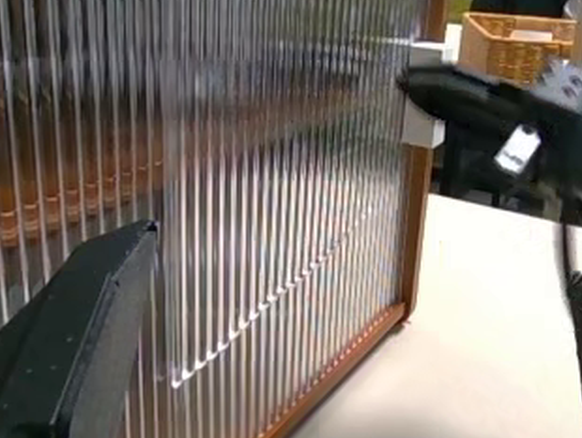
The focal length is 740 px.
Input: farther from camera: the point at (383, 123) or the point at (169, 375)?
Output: the point at (383, 123)
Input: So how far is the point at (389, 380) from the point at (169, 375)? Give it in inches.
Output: 7.6 inches
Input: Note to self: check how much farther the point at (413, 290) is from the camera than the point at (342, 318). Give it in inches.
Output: 3.1 inches
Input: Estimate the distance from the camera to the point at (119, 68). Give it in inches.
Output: 8.6 inches
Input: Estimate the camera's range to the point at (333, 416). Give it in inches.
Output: 15.5 inches
